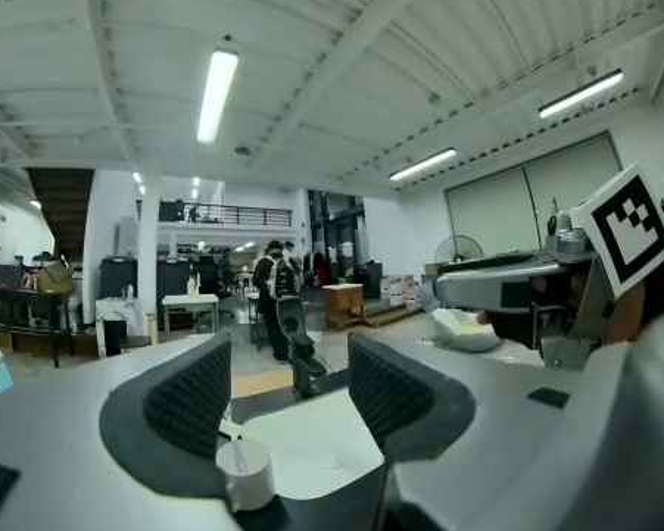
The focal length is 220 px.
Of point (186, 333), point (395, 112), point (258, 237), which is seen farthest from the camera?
point (258, 237)

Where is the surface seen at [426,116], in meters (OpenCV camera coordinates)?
(1.278, -1.813, 2.412)

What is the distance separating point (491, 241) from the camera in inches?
168.36

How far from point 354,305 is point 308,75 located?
346.7 centimetres

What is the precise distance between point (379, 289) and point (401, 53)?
4.688m

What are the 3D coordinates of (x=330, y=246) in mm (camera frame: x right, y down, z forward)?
(-32, -519, 6122)

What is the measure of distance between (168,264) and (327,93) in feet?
10.052

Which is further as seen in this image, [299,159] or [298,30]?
[299,159]

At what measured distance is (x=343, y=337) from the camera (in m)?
3.502

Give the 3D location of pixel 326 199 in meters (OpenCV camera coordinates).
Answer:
(-0.128, -1.781, 5.846)

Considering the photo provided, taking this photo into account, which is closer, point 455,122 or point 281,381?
point 281,381

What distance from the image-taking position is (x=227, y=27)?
3.002 feet

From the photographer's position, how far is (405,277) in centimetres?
512.3

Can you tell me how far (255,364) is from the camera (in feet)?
8.486

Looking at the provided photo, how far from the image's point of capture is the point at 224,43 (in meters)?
1.046

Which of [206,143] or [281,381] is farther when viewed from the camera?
[206,143]

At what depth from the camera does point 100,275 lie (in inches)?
80.96

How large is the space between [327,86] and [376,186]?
3555 mm

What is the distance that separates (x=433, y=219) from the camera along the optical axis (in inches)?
193.47

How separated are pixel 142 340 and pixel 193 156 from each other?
263.5 centimetres

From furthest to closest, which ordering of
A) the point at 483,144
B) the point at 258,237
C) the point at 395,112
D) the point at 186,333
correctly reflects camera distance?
1. the point at 258,237
2. the point at 483,144
3. the point at 186,333
4. the point at 395,112

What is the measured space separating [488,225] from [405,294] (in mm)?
2236

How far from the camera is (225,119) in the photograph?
2.004 metres
